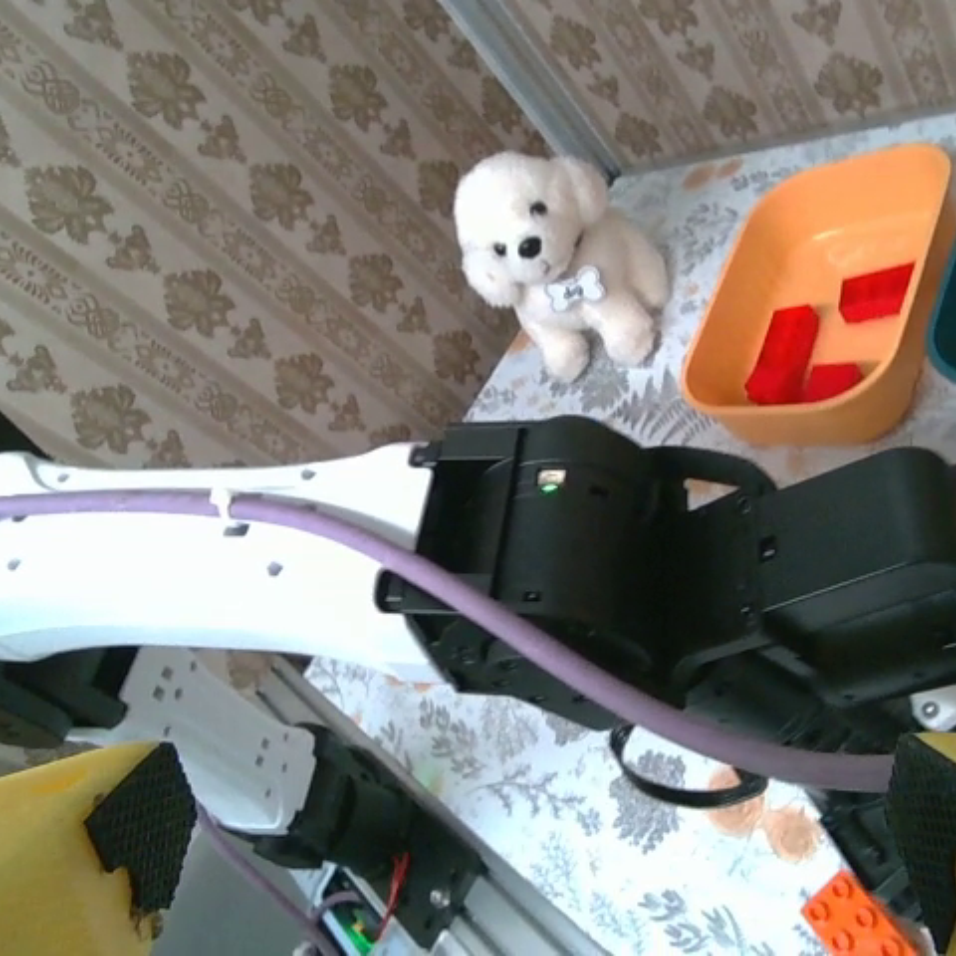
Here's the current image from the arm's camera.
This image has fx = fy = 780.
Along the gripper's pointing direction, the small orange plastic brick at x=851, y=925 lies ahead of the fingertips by 176 mm.
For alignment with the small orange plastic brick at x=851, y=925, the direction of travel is right.
